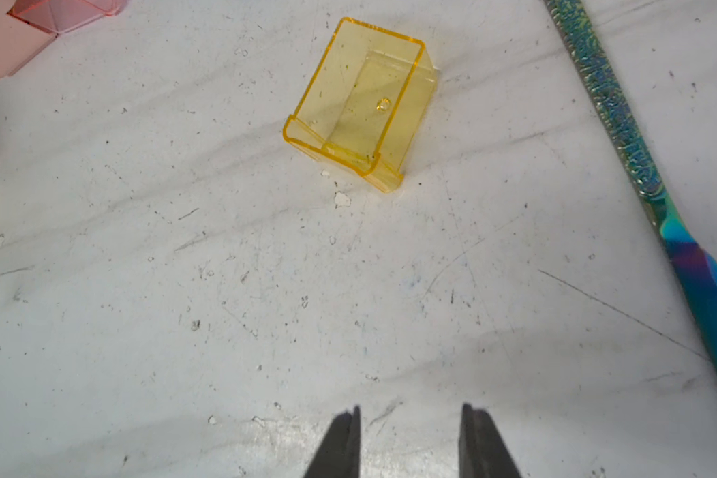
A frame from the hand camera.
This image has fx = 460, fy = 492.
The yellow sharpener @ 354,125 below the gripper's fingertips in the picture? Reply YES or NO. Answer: NO
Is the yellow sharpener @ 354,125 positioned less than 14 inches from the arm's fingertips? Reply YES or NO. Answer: YES
